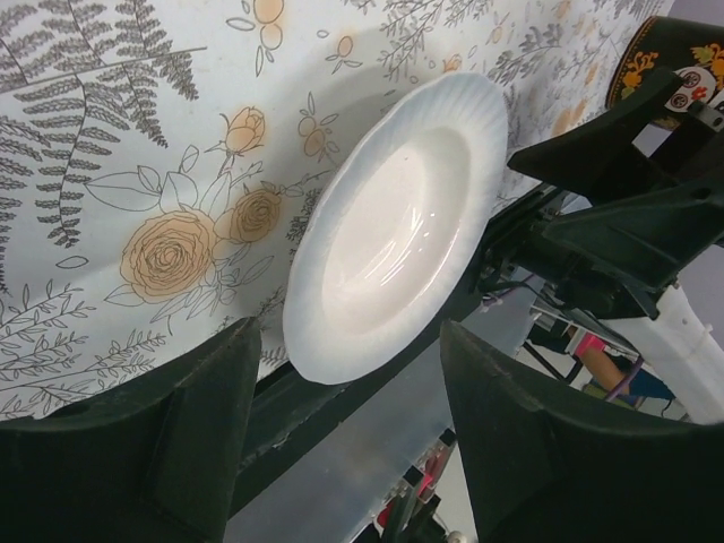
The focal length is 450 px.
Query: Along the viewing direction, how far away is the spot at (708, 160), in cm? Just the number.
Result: 26.9
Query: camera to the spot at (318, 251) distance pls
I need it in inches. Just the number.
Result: 7.2
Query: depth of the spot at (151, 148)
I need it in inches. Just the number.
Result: 5.8
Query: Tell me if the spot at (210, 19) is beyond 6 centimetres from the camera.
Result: Yes
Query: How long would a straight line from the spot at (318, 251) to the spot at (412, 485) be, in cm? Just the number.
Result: 70.5
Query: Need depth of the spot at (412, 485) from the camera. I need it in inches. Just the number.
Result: 30.2
